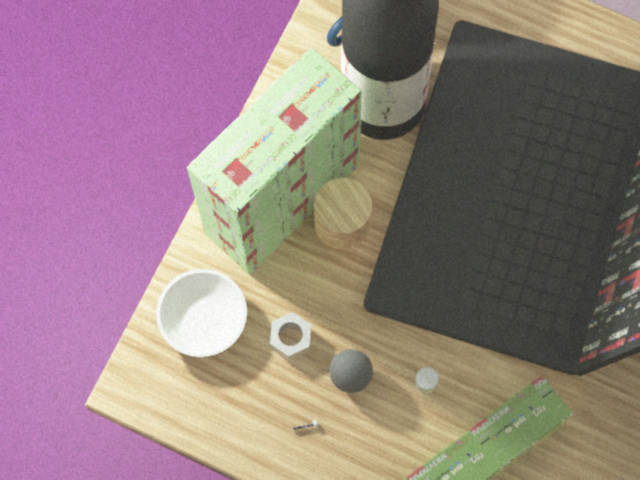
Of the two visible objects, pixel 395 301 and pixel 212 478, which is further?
pixel 212 478

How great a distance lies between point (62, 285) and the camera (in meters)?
2.280

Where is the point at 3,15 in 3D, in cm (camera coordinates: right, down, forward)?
(-46.5, -33.0, 240.2)

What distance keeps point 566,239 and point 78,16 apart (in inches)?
40.33

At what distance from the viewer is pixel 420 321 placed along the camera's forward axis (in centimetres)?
161.7

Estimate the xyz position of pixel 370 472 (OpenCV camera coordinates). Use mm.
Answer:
(49, 226, 1586)

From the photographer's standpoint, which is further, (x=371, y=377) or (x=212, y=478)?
(x=212, y=478)

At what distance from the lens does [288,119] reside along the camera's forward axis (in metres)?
1.477

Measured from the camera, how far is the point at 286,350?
5.254ft

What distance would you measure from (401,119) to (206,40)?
0.806 metres

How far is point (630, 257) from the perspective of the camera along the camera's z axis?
5.107 feet

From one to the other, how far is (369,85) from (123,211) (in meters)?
0.830

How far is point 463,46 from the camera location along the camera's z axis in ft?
5.588

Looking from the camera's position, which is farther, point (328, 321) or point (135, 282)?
point (135, 282)

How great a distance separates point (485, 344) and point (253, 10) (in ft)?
3.088

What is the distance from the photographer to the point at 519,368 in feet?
5.296

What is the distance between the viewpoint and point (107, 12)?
240.2cm
